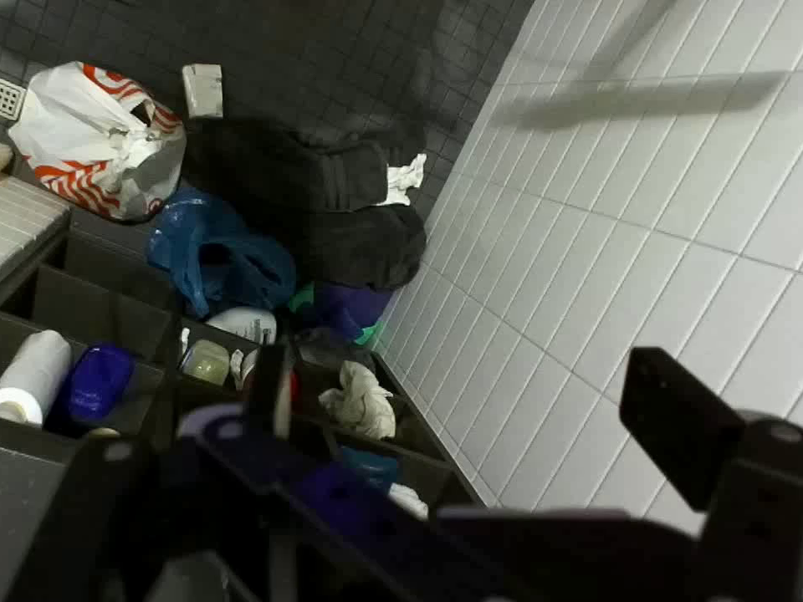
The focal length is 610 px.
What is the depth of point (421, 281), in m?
1.541
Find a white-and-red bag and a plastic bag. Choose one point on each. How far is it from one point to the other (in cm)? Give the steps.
White-and-red bag: pixel (92, 172), depth ≈ 123.8 cm
Plastic bag: pixel (226, 262), depth ≈ 132.0 cm
Gap across the image ≈ 30.9 cm
Depth gap = 132.0 - 123.8 = 8.2 cm
Distance = √(gap across the image² + depth gap²) = √(30.9² + 8.2²) = 32.0 cm
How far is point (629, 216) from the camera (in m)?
0.942
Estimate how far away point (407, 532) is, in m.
0.082
